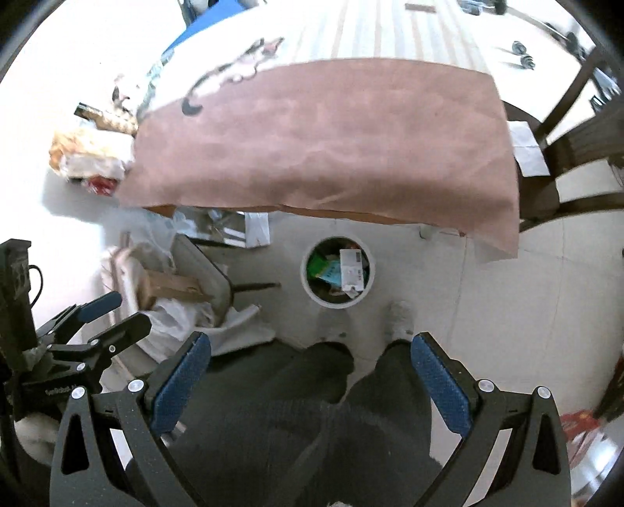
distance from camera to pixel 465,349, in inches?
33.2 inches.

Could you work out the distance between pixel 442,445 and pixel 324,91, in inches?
56.3 inches.

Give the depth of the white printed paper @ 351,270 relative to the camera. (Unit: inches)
30.7 inches.

